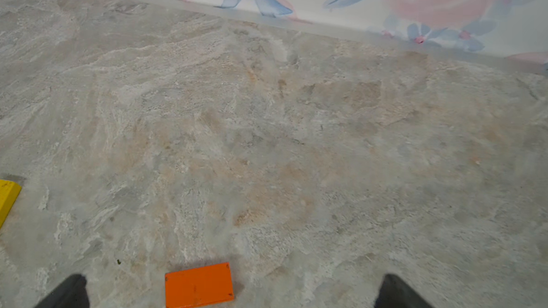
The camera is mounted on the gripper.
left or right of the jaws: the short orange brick left
